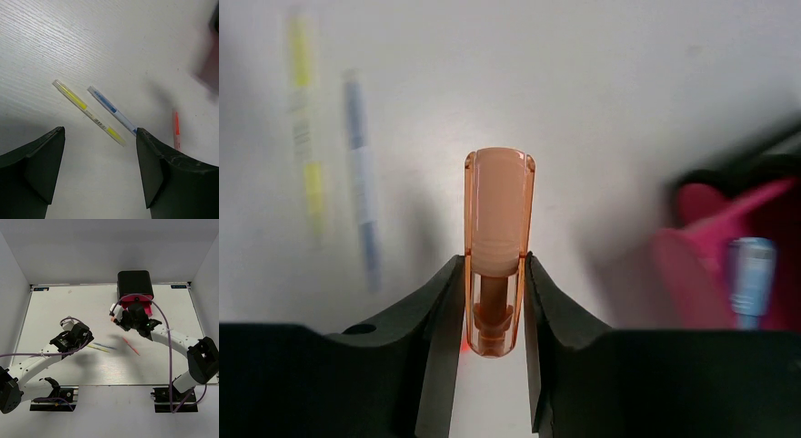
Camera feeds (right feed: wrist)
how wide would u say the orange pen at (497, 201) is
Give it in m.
Around 0.024 metres, I'd say.
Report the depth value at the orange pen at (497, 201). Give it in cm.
13.1 centimetres or so.
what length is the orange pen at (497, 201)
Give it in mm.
Maybe 82 millimetres.
